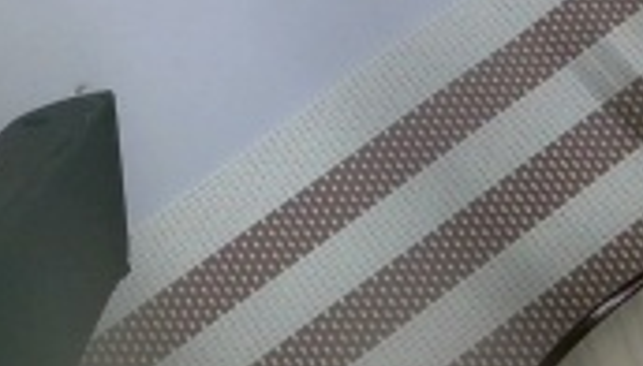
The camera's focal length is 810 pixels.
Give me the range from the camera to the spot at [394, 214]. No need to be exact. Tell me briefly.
170 millimetres or so.
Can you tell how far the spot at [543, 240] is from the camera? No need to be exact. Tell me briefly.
Around 166 millimetres.
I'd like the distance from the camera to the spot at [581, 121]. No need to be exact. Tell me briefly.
Maybe 170 millimetres.
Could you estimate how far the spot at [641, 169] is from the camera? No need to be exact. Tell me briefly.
Maybe 167 millimetres.
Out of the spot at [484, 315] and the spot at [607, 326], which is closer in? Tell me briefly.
The spot at [607, 326], by the look of it.
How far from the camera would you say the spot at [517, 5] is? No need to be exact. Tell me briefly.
That's 175 millimetres.
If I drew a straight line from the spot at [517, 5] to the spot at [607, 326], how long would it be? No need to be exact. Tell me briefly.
~75 millimetres
